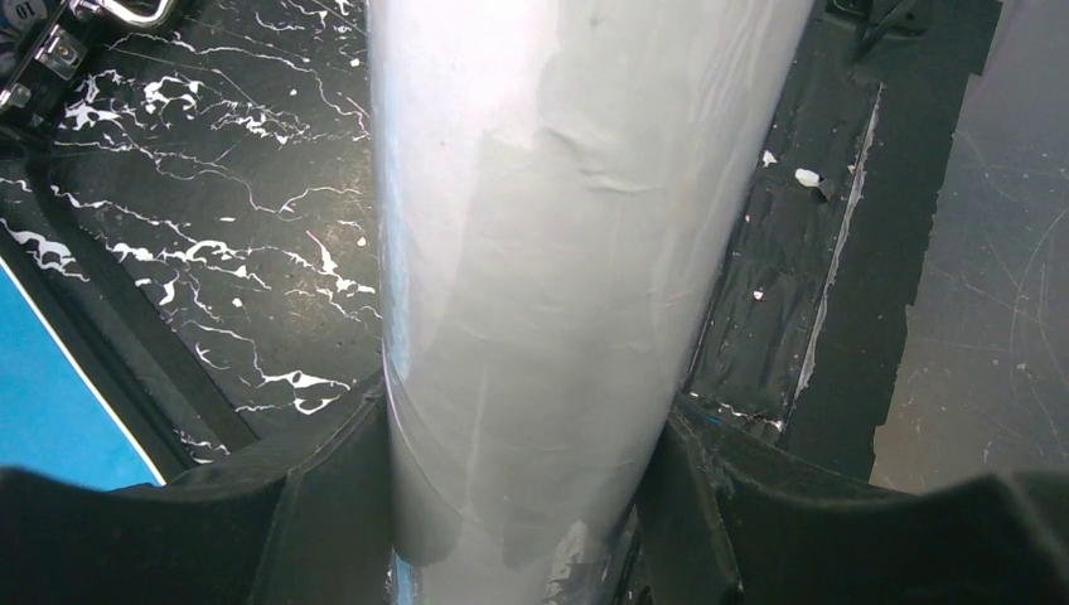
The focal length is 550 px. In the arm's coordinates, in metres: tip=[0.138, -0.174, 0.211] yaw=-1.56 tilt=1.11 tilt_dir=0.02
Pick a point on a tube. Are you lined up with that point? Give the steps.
Tube: pixel (572, 112)
Going straight down, the gripper lands at: (516, 372)
Gap right in the picture: about 0.009 m
Gap up in the picture: about 0.019 m
Picture right, in the arm's axes = (cos(yaw), sin(yaw)) = (cos(-1.56), sin(-1.56)) = (0.011, -1.000)
Picture up, in the arm's axes = (-sin(yaw), cos(yaw)) = (1.000, 0.011)
Move = gap right * picture right + gap up * picture up = 0.009 * (0.011, -1.000) + 0.019 * (1.000, 0.011) = (0.019, -0.009) m
Goal = tip + move = (0.138, -0.174) + (0.019, -0.009) = (0.157, -0.183) m
Distance to move = sqrt(0.019^2 + (-0.009)^2) = 0.021 m
Lined up (within 0.02 m)? 0.021 >= 0.02, so no
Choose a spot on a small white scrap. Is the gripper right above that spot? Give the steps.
Small white scrap: pixel (807, 177)
Going straight down, the gripper lands at: (516, 372)
Gap right in the picture: about 0.192 m
Gap up in the picture: about 0.158 m
Picture right, in the arm's axes = (cos(yaw), sin(yaw)) = (cos(-1.56), sin(-1.56)) = (0.011, -1.000)
Picture up, in the arm's axes = (-sin(yaw), cos(yaw)) = (1.000, 0.011)
Move = gap right * picture right + gap up * picture up = 0.192 * (0.011, -1.000) + 0.158 * (1.000, 0.011) = (0.160, -0.190) m
Goal = tip + move = (0.138, -0.174) + (0.160, -0.190) = (0.298, -0.364) m
Distance to move = sqrt(0.160^2 + (-0.190)^2) = 0.248 m
Lined up (within 0.02 m)? 0.248 >= 0.02, so no
